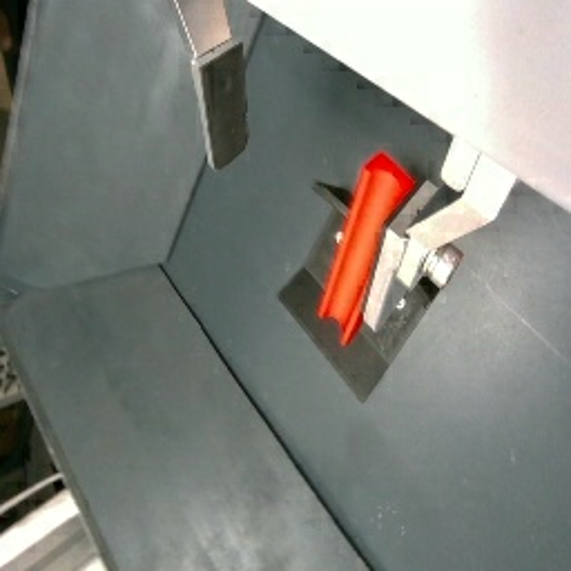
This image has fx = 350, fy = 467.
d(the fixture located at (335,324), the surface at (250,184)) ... 0.16 meters.
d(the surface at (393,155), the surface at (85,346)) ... 0.42 meters.
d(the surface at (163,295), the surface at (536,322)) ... 0.43 meters.
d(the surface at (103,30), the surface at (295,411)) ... 0.39 meters.
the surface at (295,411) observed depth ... 0.42 meters.
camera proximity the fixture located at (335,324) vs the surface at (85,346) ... The fixture located at (335,324).
